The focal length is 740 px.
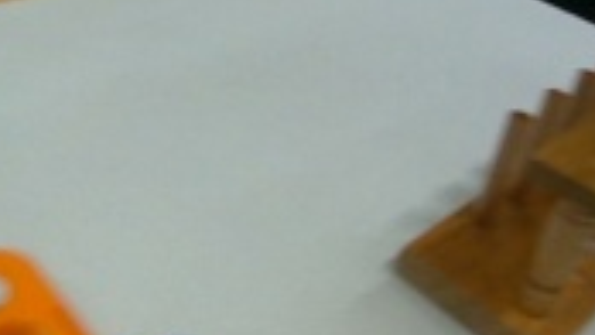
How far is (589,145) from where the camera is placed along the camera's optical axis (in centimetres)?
28.2

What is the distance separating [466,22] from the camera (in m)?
0.555

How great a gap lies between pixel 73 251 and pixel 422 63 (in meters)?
0.274

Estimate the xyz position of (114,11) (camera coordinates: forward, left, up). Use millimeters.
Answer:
(473, 121, 102)

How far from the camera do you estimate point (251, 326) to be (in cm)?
29.6

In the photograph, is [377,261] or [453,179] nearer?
[377,261]

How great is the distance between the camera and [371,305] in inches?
12.53

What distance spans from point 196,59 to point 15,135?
12.9 centimetres

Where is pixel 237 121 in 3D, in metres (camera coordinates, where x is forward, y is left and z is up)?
(0.402, 0.033, 0.025)

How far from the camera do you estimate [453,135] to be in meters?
0.430

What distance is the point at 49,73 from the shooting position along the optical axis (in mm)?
402

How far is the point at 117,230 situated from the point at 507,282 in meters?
0.162

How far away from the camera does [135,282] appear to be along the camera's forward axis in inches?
11.80

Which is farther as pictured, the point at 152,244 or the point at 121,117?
the point at 121,117

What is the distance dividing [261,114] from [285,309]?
136mm

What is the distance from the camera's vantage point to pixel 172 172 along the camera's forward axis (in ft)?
1.172

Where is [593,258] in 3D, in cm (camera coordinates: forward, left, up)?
(34.6, -12.4, -3.7)

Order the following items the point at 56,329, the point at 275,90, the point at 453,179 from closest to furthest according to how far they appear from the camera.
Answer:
1. the point at 56,329
2. the point at 453,179
3. the point at 275,90

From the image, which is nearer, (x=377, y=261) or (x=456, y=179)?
(x=377, y=261)

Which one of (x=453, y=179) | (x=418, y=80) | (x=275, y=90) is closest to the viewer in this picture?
(x=453, y=179)

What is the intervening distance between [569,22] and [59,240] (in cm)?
43.5

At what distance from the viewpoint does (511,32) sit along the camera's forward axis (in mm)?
553

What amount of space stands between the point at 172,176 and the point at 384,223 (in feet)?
0.333
